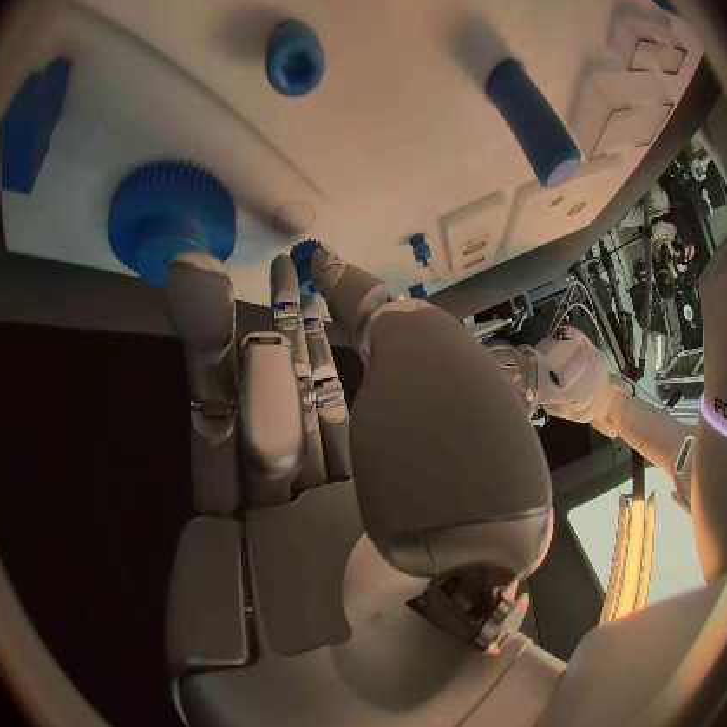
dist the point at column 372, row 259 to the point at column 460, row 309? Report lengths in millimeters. Around 368 millimeters.
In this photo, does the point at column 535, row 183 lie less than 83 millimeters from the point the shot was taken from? No.
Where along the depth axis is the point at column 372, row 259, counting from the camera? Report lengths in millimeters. Around 184 millimeters.
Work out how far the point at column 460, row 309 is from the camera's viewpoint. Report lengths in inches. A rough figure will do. Around 19 inches.
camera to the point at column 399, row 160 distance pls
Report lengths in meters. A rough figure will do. Around 0.09 meters.
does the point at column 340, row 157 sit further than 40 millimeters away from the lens Yes.
